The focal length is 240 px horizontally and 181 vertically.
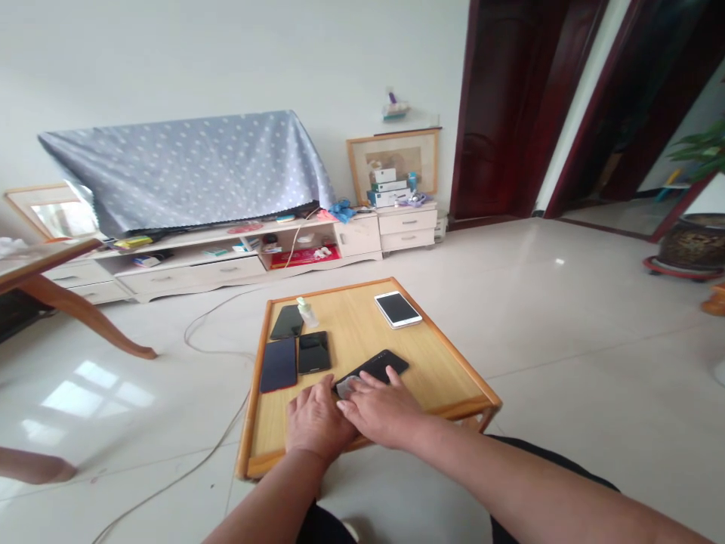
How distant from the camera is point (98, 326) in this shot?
3.567ft

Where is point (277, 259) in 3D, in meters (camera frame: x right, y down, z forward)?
(-0.737, -0.141, 2.095)

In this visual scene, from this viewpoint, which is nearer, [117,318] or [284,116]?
[284,116]

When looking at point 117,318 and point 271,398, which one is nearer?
point 271,398

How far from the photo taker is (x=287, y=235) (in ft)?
6.212

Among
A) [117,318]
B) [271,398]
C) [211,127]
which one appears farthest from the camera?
[117,318]

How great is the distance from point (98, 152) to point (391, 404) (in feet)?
7.188

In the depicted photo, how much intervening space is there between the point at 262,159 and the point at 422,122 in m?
1.181

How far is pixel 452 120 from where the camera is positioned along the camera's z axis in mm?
1817

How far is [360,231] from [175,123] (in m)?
1.278

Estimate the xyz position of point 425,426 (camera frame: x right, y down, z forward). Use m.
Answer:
(0.081, 0.263, 0.298)

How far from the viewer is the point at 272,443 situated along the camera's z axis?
381 mm

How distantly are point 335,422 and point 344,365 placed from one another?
154mm

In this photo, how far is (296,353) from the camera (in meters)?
0.551

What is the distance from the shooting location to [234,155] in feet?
4.877

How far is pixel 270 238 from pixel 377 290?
1632mm

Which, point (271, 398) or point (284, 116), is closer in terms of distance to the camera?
point (271, 398)

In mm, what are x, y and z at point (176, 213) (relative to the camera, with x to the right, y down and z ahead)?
(-1273, -529, 1684)

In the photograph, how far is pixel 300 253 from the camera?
2.126m

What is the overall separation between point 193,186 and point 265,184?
0.450 metres

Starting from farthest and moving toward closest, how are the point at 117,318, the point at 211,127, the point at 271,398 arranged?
the point at 117,318 > the point at 211,127 > the point at 271,398

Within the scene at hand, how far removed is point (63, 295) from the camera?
1.034 metres

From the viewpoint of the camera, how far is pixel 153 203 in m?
1.618
